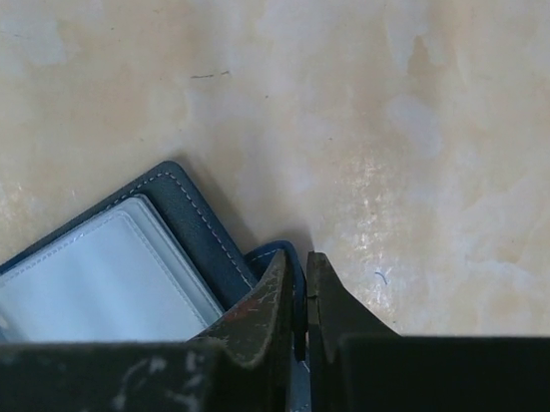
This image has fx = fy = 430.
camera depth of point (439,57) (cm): 14.7
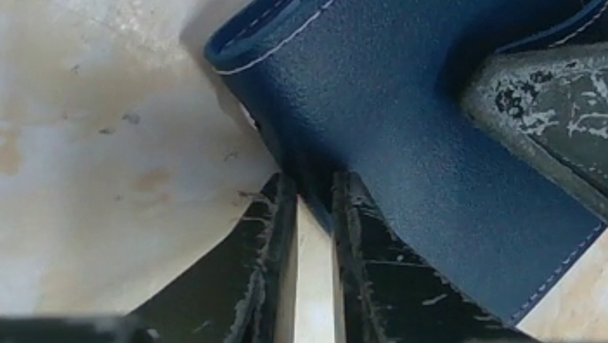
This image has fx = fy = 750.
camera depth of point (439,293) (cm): 8.9
